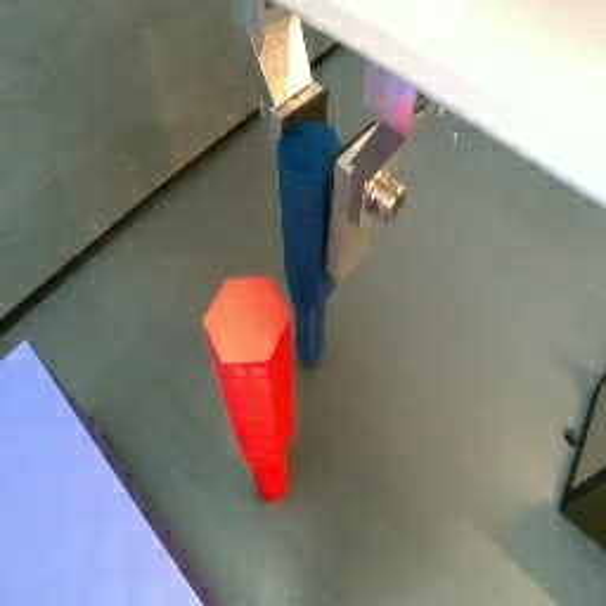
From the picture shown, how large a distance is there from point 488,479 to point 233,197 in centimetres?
20.4

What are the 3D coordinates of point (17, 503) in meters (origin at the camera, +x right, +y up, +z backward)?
(-0.090, -0.048, -0.119)

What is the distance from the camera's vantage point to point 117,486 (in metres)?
0.122

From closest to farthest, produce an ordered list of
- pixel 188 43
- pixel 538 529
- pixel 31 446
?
pixel 31 446 < pixel 538 529 < pixel 188 43

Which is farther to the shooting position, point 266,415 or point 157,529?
point 157,529

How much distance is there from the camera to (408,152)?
0.289 meters

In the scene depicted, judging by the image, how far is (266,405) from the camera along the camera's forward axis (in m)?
0.103

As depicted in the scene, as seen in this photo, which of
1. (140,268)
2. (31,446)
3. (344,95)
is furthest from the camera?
(344,95)

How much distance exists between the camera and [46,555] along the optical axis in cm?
11.2

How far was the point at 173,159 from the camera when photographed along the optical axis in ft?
0.881

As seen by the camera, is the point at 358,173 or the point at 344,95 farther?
the point at 344,95

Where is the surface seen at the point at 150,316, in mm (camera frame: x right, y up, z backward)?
(-87, -5, -220)

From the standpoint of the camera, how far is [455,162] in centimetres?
28.3

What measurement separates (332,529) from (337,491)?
13 mm

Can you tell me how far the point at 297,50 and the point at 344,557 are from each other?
15.6 cm

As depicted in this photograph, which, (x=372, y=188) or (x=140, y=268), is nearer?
(x=372, y=188)

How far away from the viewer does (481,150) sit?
0.289 meters

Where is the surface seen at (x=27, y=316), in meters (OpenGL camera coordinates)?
(-0.162, -0.005, -0.221)

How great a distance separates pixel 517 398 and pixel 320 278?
0.120m

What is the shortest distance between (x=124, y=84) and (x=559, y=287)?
0.298 meters

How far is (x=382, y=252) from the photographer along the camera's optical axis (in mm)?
241

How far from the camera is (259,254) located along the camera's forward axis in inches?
9.51

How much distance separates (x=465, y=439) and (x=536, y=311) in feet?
0.272
